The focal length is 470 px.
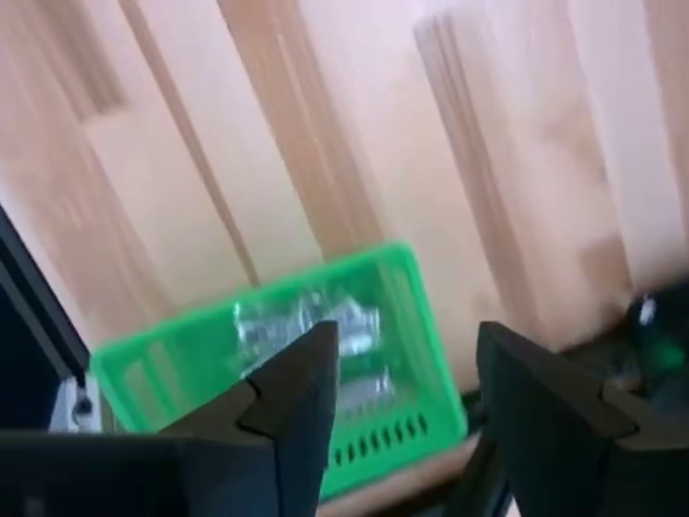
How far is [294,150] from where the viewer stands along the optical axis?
0.844ft

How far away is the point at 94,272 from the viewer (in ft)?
0.856

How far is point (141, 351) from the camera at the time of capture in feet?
0.773

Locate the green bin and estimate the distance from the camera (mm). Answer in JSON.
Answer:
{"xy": [204, 372], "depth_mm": 272}

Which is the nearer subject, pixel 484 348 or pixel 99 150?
pixel 484 348

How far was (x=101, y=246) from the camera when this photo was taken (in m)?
0.258

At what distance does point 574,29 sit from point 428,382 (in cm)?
21.7

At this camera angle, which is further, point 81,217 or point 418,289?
point 81,217

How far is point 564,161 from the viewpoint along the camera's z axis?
27.5cm

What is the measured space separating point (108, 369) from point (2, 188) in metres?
0.116

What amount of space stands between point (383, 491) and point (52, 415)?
0.206 meters

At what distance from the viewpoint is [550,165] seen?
0.900ft

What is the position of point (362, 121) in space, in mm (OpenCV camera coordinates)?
(10, -76, 258)

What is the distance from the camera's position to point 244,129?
0.828 ft

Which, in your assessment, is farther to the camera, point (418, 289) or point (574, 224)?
point (574, 224)

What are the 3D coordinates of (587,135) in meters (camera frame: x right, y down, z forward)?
(0.147, -0.074, 0.273)

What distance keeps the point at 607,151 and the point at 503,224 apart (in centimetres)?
7.8

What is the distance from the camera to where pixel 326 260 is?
273 millimetres
